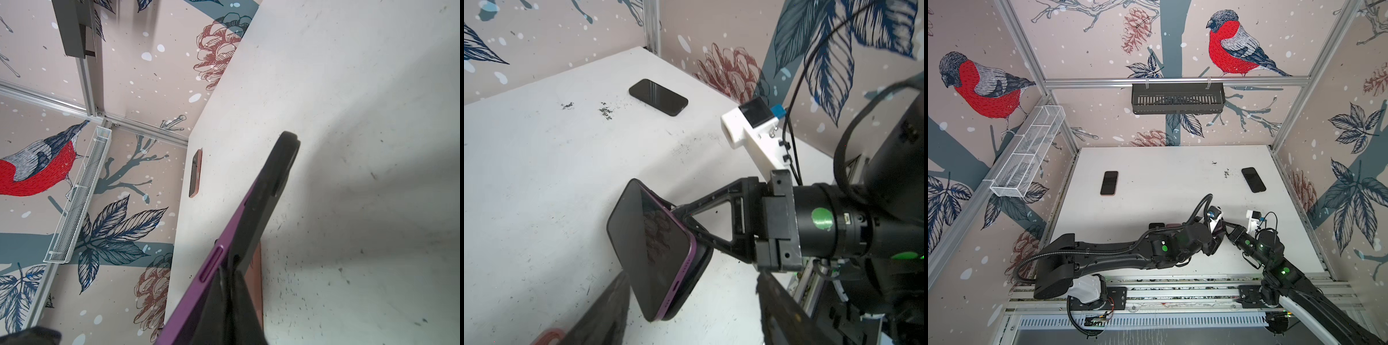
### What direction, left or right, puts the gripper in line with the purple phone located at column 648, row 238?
left

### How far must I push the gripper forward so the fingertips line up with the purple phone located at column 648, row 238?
approx. 0.076 m

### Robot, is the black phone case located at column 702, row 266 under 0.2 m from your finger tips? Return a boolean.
true

